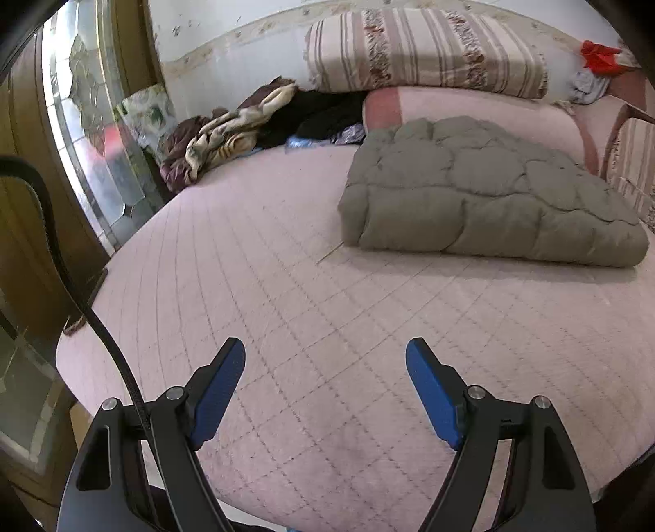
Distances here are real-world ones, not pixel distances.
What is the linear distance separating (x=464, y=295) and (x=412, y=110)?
557mm

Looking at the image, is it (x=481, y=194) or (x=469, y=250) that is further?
(x=469, y=250)

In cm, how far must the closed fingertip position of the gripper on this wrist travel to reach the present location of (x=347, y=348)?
7.5

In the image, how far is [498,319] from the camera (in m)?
0.191

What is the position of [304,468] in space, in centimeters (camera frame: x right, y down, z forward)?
(-1.4, 13.0, 13.1)

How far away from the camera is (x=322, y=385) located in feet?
0.580

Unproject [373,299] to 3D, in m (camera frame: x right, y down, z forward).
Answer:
(0.045, 0.024, 0.236)

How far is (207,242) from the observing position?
1.200ft

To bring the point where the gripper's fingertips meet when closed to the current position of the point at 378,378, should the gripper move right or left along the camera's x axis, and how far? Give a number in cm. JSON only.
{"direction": "right", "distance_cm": 3.9}

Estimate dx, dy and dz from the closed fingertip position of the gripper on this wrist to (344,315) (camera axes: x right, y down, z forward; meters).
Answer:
(0.017, 0.003, 0.095)

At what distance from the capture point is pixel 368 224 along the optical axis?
0.856 feet

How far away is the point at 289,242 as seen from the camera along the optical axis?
0.327 meters

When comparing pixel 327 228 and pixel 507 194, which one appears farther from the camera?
pixel 327 228

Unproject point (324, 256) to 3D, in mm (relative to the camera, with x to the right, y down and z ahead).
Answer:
(-2, -20, 296)

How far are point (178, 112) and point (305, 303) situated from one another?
3.816 feet

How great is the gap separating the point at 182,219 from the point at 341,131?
1.640 feet

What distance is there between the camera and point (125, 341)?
230 mm

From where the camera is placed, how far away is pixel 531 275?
221 millimetres

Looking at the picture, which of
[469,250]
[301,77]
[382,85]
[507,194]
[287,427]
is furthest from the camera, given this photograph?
[301,77]

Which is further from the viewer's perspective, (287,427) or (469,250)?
(469,250)

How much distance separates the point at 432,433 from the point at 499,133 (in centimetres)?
43.4

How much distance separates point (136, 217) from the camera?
77.9 cm

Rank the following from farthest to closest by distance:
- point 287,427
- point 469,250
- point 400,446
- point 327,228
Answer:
point 327,228 → point 469,250 → point 287,427 → point 400,446

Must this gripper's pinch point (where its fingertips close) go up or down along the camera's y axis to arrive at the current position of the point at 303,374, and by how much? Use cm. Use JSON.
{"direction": "down", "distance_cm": 4.4}

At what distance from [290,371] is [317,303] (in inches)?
2.94

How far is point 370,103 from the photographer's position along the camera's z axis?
1.961ft

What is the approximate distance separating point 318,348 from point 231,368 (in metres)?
0.114
